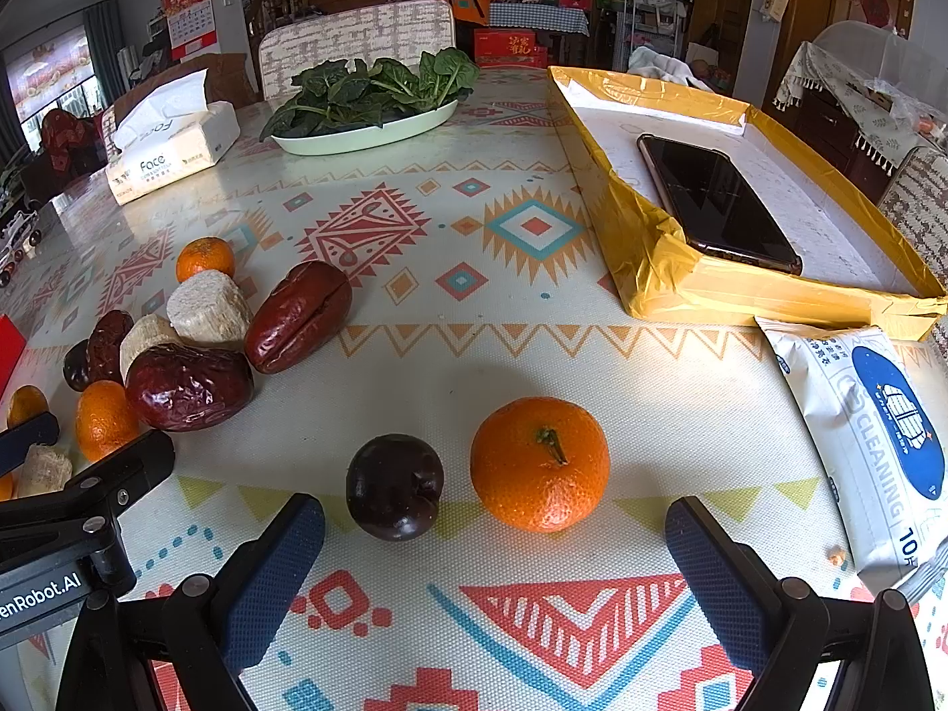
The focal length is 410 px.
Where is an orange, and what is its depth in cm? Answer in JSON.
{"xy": [539, 454], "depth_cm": 9.3}
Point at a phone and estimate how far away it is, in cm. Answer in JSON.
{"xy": [718, 209], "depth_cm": 19.6}
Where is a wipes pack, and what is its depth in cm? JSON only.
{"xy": [837, 366], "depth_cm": 11.5}
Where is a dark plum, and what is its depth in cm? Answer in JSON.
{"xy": [394, 481], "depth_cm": 9.8}
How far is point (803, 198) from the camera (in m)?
0.248
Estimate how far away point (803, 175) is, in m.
0.254
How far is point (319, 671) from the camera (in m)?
0.084
